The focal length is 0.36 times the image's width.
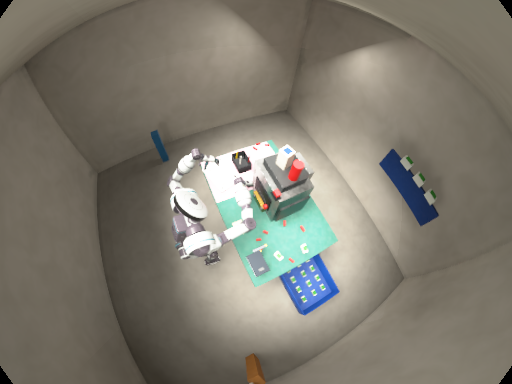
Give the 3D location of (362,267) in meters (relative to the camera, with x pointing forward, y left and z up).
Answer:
(2.462, -1.691, -1.199)

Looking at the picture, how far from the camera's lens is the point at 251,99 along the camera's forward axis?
3445 mm

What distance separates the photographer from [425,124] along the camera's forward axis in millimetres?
1465

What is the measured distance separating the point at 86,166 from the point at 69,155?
56.3 cm

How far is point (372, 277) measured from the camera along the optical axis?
237.9 cm

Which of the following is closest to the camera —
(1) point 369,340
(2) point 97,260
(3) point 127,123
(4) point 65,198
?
(1) point 369,340

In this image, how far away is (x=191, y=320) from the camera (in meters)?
1.95

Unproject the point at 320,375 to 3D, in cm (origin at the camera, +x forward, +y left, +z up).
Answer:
(129.1, -73.4, -208.8)

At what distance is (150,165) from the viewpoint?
3.07m

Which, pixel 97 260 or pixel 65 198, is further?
pixel 97 260

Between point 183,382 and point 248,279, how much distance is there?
1.89m

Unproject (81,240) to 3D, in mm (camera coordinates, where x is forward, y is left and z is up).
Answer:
(1792, 2524, -702)

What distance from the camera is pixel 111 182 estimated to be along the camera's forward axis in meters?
2.82

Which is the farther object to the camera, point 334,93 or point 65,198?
point 334,93

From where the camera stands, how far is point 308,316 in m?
2.09

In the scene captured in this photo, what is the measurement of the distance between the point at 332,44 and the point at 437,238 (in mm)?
3295

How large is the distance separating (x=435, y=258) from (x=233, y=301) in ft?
9.87

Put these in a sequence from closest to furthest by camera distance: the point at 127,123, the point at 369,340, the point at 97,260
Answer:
1. the point at 369,340
2. the point at 97,260
3. the point at 127,123

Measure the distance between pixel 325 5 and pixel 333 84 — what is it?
1434 millimetres

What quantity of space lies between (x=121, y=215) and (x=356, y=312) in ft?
13.27

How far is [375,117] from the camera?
2.14 m

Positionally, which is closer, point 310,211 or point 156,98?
point 310,211

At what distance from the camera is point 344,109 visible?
8.569 ft
